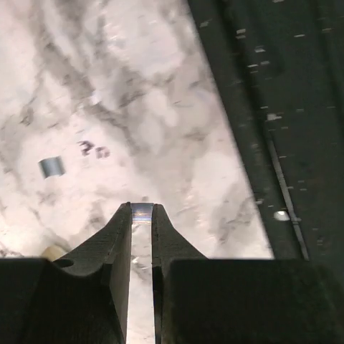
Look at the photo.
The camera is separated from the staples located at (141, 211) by 14.9 centimeters.
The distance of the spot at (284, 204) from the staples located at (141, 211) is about 10.4 centimeters.
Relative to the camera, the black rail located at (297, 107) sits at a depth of 17.3 centimeters.
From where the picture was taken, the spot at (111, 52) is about 17.0 centimeters away.
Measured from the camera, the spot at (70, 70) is 17.6 centimeters away.
